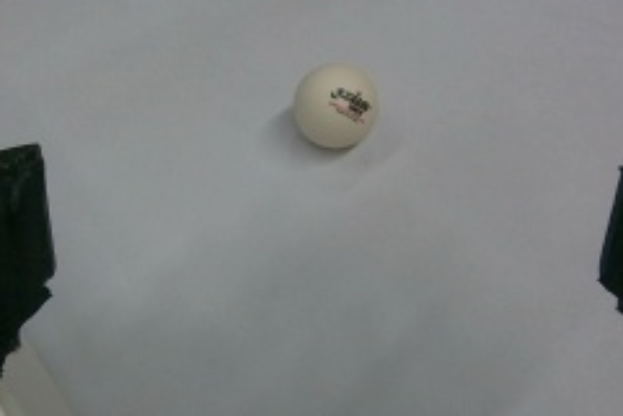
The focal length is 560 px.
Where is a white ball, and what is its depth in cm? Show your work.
Pixel: (337, 91)
Endpoints: (293, 107), (376, 107)
Apparent span = 376 - 293 = 83 px
Actual span ≈ 3.8 cm
Distance = focal length · actual span / apparent span = 560 · 3.8 / 83 = 25.6 cm
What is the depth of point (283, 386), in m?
0.209
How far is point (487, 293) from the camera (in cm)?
22.7
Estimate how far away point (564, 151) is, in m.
0.269
